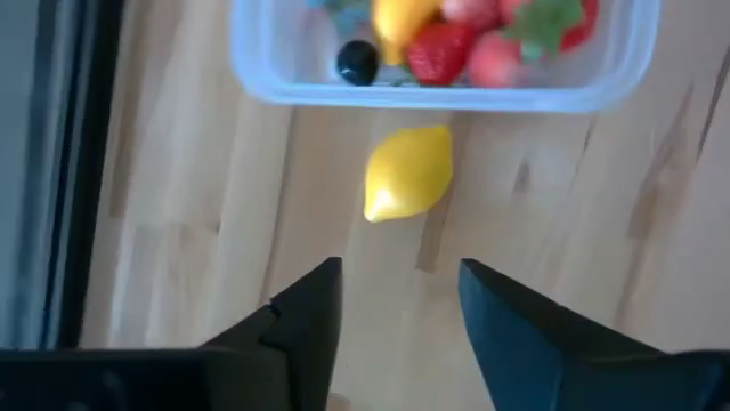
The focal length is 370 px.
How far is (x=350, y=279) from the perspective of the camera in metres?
0.237

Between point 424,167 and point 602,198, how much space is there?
0.103 metres

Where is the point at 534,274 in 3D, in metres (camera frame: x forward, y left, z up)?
(0.216, -0.098, -0.038)

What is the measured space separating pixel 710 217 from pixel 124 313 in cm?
37.9

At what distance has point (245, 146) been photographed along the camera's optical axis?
0.797ft

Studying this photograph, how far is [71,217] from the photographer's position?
10.24 inches

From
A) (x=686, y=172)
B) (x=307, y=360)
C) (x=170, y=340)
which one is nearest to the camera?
(x=307, y=360)

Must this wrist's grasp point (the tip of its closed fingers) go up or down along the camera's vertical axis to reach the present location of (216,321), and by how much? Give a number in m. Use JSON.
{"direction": "down", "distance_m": 0.059}

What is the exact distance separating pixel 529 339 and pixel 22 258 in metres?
0.360

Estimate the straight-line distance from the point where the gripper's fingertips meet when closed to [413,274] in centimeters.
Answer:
12.3

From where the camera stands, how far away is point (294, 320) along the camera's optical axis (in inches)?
2.66

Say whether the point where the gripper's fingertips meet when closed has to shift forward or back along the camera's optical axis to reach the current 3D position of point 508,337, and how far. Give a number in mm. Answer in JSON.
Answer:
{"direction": "back", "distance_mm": 33}

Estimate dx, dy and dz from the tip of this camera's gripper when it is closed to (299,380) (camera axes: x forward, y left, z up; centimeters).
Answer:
(-4.6, 2.2, -1.0)

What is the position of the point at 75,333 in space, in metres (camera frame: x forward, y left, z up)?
(0.277, 0.222, -0.094)

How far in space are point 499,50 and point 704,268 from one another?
0.536 feet

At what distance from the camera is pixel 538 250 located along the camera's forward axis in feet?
0.704

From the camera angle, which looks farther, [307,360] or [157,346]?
[157,346]

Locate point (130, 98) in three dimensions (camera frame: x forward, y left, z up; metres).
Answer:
(0.257, 0.167, 0.078)

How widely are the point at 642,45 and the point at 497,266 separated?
14.3cm

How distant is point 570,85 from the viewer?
8.03 inches

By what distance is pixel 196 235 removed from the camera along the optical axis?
25.5 centimetres

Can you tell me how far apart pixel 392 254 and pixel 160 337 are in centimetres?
18.3

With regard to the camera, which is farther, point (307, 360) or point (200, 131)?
point (200, 131)

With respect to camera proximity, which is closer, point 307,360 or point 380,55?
point 307,360

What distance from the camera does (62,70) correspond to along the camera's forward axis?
0.259 meters

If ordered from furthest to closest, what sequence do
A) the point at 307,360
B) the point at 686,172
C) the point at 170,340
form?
the point at 170,340, the point at 686,172, the point at 307,360

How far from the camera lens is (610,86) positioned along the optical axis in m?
0.199
